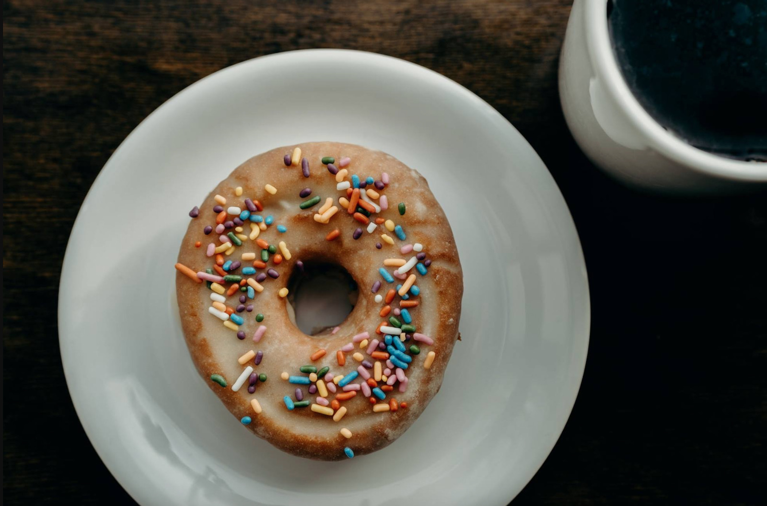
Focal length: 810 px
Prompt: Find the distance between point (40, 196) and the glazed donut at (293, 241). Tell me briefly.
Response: About 9.1 centimeters.

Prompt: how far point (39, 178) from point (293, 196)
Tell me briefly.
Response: Around 9.0 centimeters.

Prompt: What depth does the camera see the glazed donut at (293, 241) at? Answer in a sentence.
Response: I'd say 23.8 centimeters.

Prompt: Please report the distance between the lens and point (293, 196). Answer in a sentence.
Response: It's roughly 23.9 centimeters from the lens.

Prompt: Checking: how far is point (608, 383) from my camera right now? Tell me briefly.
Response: Estimated at 26.4 centimeters.

